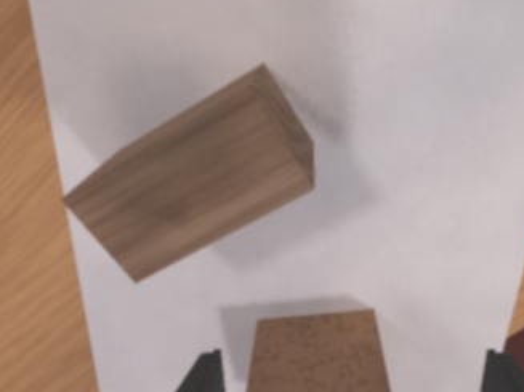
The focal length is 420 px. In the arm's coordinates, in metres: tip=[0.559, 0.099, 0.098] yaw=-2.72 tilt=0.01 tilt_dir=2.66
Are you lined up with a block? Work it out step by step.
Block: at (198, 177)
Spot straight below the gripper: (331, 187)
Error right in the picture ≈ -0.055 m
Error up in the picture ≈ 0.032 m
Picture right, in the arm's axes = (cos(yaw), sin(yaw)) = (cos(-2.72), sin(-2.72)) = (-0.912, -0.409)
Picture up, in the arm's axes = (-sin(yaw), cos(yaw)) = (0.409, -0.912)
Move = error right × picture right + error up × picture up = -0.055 × (-0.912, -0.409) + 0.032 × (0.409, -0.912) = (0.063, -0.007) m
Goal = tip + move = (0.559, 0.099) + (0.063, -0.007) = (0.622, 0.092) m
Distance to move = √(0.063² + (-0.007)²) = 0.063 m
Lined up (within 0.02 m)? 0.063 ≥ 0.02, so no
